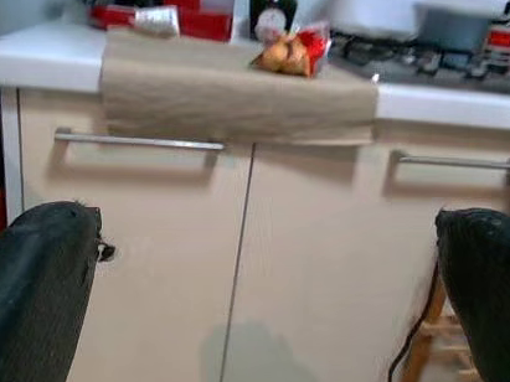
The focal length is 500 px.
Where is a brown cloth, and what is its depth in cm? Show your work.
Position in the image: (233, 91)
Endpoints: (99, 80), (376, 103)
Size in pixels = sqrt((376 - 99)**2 + (103 - 80)**2) = 278 px
True size ~ 32.8 cm
Distance = focal length * true size / size in pixels = 500 * 32.8 / 278 = 59.0 cm
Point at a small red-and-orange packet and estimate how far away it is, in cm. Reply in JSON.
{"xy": [288, 52], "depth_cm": 60.1}
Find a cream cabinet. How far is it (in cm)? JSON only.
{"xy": [209, 289], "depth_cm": 70.1}
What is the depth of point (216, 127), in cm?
60.0
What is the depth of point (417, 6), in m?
0.892
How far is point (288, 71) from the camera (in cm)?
61.1
